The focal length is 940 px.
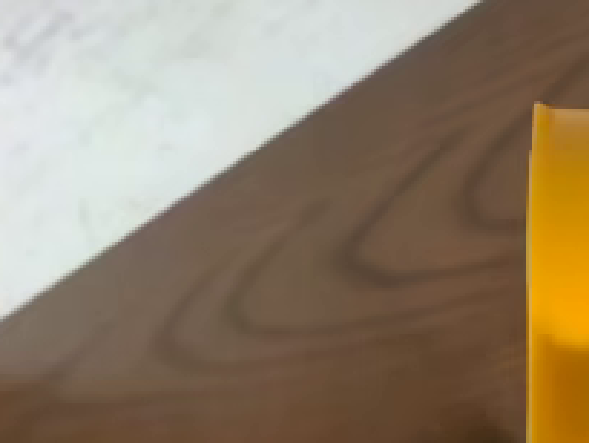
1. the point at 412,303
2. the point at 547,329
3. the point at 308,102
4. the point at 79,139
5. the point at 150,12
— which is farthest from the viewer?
the point at 79,139

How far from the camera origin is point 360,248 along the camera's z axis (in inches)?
19.36

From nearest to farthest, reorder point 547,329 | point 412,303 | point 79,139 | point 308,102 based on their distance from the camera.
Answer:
point 547,329 → point 412,303 → point 308,102 → point 79,139

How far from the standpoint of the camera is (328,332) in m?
0.495

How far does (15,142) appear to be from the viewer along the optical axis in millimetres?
621

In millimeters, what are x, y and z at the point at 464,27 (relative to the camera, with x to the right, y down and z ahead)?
(86, -97, 470)

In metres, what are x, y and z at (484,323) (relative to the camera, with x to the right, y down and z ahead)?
(0.082, 0.044, 0.399)

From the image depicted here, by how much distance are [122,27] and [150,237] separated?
0.769ft

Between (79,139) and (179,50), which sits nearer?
(179,50)

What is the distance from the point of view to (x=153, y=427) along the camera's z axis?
633mm

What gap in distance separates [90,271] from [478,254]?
451mm

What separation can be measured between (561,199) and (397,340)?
352mm

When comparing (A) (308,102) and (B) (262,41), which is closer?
(B) (262,41)

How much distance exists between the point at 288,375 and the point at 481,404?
15.4cm

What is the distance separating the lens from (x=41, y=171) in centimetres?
65.1

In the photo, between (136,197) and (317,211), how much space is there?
0.185 m

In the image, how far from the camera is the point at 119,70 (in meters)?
0.541

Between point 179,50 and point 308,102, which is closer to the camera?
point 179,50

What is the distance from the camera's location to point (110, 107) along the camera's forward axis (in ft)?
1.888

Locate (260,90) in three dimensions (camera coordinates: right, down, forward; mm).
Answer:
(-16, -73, 550)

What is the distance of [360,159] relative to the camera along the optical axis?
0.514 meters

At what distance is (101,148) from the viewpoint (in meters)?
0.623
